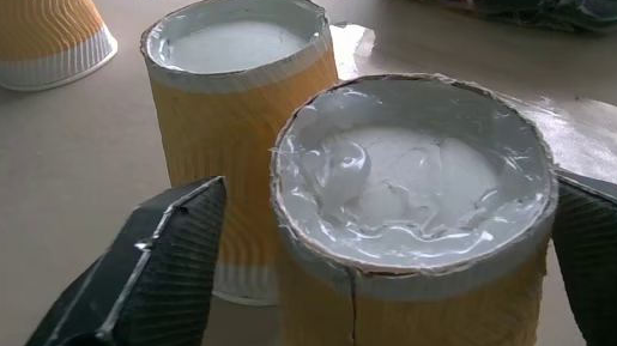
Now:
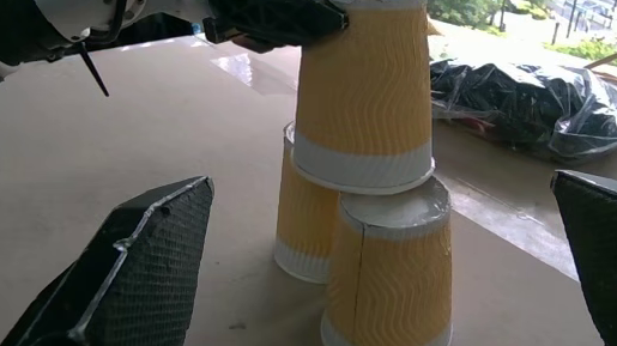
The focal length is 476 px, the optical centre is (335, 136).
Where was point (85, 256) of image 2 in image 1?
on the gripper
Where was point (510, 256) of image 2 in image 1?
hidden
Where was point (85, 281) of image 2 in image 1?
on the gripper
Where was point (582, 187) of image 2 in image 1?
on the gripper
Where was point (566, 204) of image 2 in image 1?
on the gripper
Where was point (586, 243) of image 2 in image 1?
on the gripper
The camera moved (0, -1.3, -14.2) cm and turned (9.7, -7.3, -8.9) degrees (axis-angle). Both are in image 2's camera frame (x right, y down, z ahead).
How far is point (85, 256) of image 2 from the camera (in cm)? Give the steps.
In image 1: it moves with the camera, so can't triangulate
Estimated depth ≈ 6.7 cm
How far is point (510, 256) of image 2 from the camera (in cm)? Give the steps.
In image 1: hidden, so can't triangulate
Estimated depth ≈ 30.2 cm
